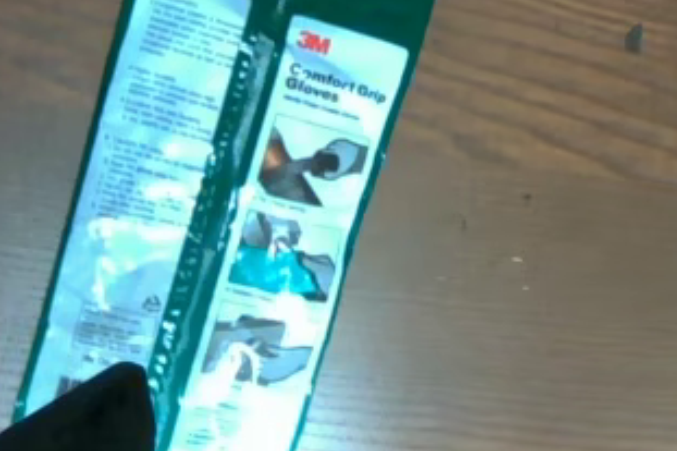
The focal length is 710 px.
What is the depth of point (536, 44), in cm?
37.8
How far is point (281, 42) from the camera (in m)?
0.334
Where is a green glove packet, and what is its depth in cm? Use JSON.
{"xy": [242, 197], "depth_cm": 33.7}
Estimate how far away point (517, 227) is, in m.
0.392
